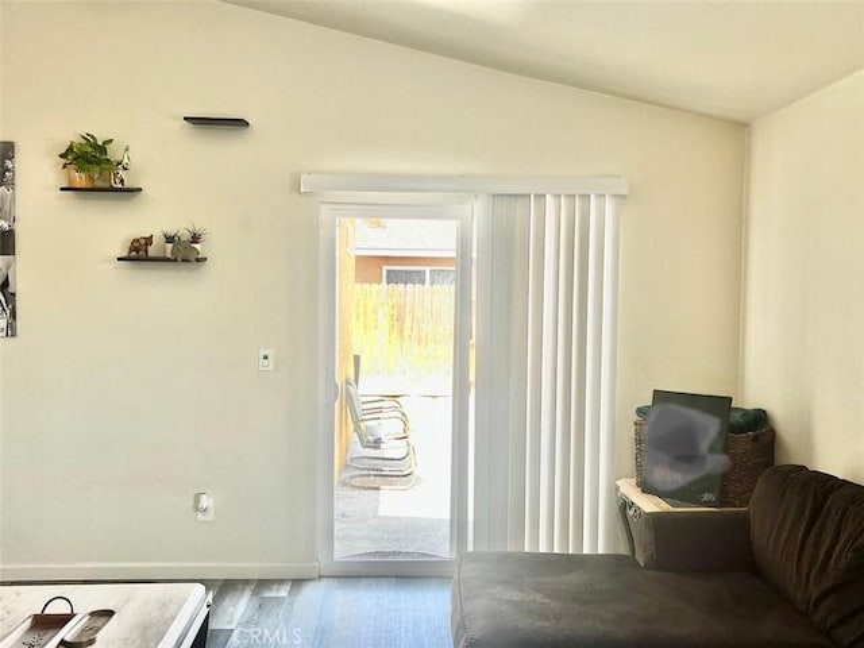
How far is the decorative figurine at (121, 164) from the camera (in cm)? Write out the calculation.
Edges: (126, 144), (116, 188)
Real size ≈ 21.2 cm
Size in the image = √((126 − 116)² + (188 − 144)²) = 45 px
Focal length ≈ 670 px
Distance from the camera = focal length × real size ÷ size in the image = 670 × 21.2 ÷ 45 = 315.6 cm
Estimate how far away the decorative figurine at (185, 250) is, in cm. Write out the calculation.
Edges: (171, 251), (200, 251)
Real size ≈ 13.9 cm
Size in the image = 200 − 171 = 29 px
Distance from the camera = focal length × real size ÷ size in the image = 670 × 13.9 ÷ 29 = 321.1 cm
